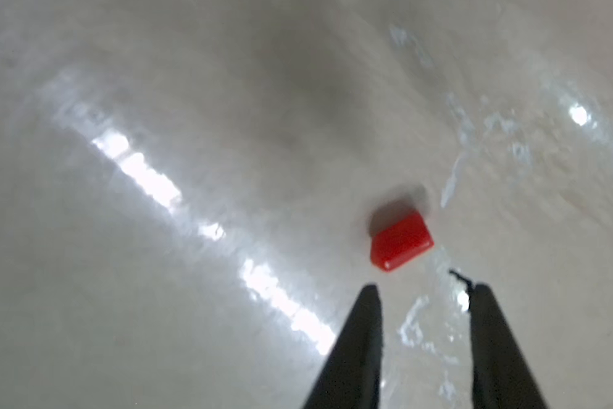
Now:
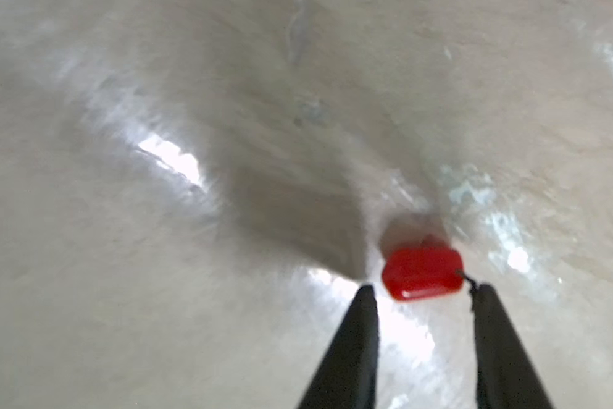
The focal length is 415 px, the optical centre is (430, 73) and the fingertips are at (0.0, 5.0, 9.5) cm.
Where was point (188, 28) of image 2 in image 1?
out of view
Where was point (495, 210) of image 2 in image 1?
[515, 141]
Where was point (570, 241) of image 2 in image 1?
[567, 178]
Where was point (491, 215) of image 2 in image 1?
[512, 144]
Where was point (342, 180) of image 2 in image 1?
[411, 94]
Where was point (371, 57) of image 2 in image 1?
[446, 1]
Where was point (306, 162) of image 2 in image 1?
[388, 76]
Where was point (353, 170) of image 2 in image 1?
[419, 88]
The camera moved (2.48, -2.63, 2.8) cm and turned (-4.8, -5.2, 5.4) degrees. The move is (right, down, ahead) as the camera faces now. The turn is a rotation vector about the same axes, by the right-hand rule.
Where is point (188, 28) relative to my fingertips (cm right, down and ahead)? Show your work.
Same point in image 1: out of view, so can't triangulate
Estimated depth ≈ 7.5 cm
Right of the camera = (x - centre x) · depth / focal length = (188 - 430) · 7.5 / 415 = -4.4 cm
Down from the camera = (y - centre y) · depth / focal length = (28 - 73) · 7.5 / 415 = -0.8 cm
From the fingertips = (right, down, depth) - fingertips = (-4.4, -0.8, 7.5) - (0.0, 5.0, 9.5) = (-4.4, -5.8, -2.0) cm
Is that point where the fingertips would close? no
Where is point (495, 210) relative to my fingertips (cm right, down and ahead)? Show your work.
Same point in image 1: (515, 141)
Lens distortion: small
Without the rotation = (515, 141) rotated by (4.8, 5.2, -5.4) degrees = (559, 97)
Parallax in y = 97 - 210 = -113 px
Pixels from centre = 97 - 73 = 24 px
Depth = (focal length · move down - pixels from centre · move ahead) / parallax = (415 · (-2.63) - 24 · 2.8) / (-113) = (-1091.45 - 67.2) / (-113) = -1158.65 / (-113) = 10.3 cm
Right of the camera ≈ 1.6 cm
Down from the camera ≈ 3.2 cm
From the fingertips = (right, down, depth) - fingertips = (1.6, 3.2, 10.3) - (0.0, 5.0, 9.5) = (1.6, -1.8, 0.8) cm
Is that point where the fingertips would close? no
